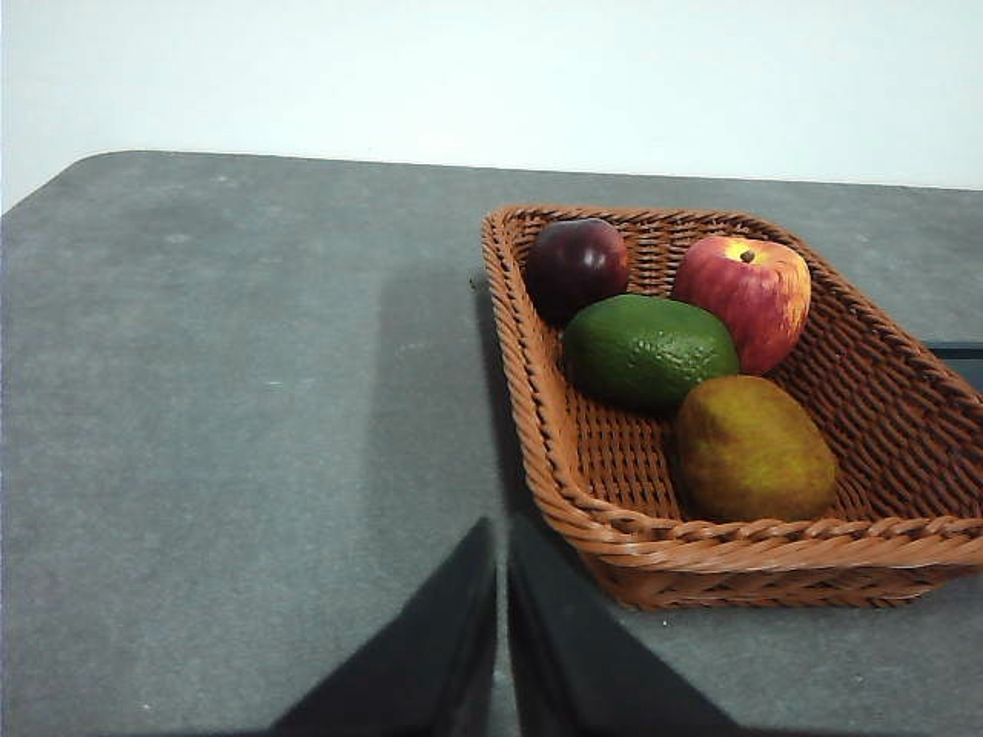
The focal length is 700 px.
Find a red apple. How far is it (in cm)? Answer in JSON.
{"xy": [753, 283], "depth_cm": 34.8}
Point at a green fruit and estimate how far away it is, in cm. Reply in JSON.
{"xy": [636, 352], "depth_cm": 32.6}
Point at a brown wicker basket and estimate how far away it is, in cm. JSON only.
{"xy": [899, 421], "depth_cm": 30.8}
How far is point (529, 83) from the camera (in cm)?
67.9
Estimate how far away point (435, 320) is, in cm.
44.0
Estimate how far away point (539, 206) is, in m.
0.45
